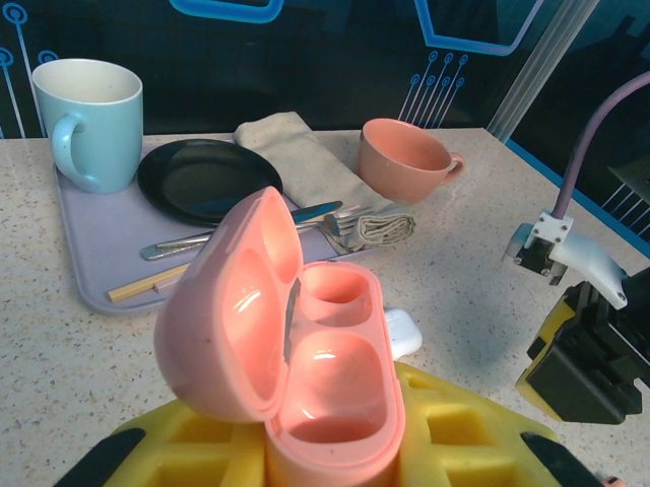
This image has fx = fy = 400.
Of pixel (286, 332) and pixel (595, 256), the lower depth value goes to pixel (286, 332).
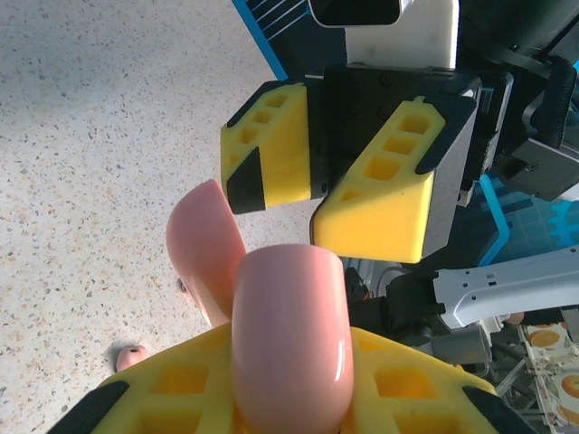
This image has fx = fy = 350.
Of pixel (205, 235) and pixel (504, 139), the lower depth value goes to pixel (205, 235).
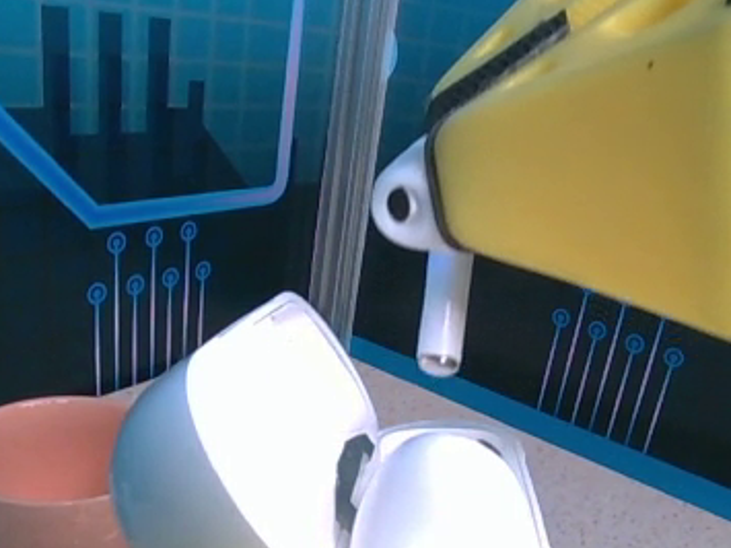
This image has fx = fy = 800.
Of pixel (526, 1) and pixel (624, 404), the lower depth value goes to pixel (526, 1).
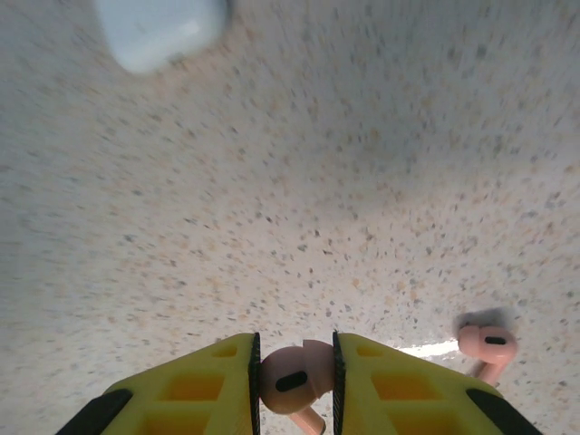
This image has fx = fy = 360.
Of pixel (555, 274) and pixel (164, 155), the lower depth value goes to pixel (555, 274).
